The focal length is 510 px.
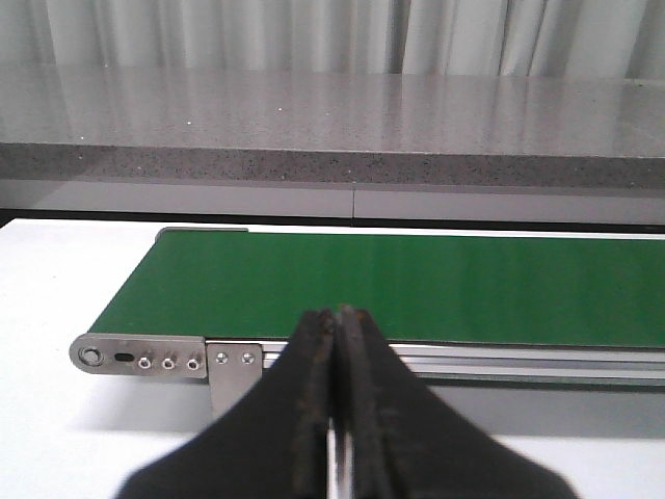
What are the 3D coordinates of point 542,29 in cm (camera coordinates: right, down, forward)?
(45.2, -42.4, 110.9)

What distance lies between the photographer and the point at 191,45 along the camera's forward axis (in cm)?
112.9

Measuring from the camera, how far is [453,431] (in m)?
0.070

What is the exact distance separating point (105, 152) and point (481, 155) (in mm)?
428

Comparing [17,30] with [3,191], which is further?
[17,30]

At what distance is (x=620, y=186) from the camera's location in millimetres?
584

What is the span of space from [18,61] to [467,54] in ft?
3.259

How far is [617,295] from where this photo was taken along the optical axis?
14.03 inches

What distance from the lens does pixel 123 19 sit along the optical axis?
3.624 ft

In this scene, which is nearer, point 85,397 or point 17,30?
point 85,397

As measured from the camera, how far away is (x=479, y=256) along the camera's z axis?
41.0cm

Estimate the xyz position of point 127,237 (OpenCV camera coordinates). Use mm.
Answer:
(-235, 13, 584)

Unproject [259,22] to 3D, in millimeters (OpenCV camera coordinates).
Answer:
(-160, -440, 1107)

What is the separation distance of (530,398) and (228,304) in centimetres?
22.2

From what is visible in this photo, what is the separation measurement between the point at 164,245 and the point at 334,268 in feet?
0.468

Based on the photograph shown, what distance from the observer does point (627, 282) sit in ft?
1.229

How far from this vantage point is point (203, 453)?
63 mm

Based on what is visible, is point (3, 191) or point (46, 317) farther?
point (3, 191)

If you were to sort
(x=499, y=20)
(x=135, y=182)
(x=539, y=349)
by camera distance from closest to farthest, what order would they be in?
(x=539, y=349), (x=135, y=182), (x=499, y=20)

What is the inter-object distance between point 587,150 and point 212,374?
495 millimetres

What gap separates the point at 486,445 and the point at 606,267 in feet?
1.241

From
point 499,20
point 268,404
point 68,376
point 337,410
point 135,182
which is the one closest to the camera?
point 268,404

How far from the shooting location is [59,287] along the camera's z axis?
0.487 metres
